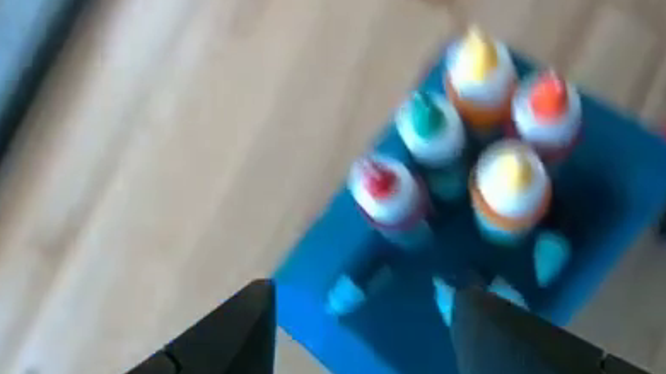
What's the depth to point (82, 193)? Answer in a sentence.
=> Seen from the camera, point (82, 193) lies at a depth of 410 millimetres.
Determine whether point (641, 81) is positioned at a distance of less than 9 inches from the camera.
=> No
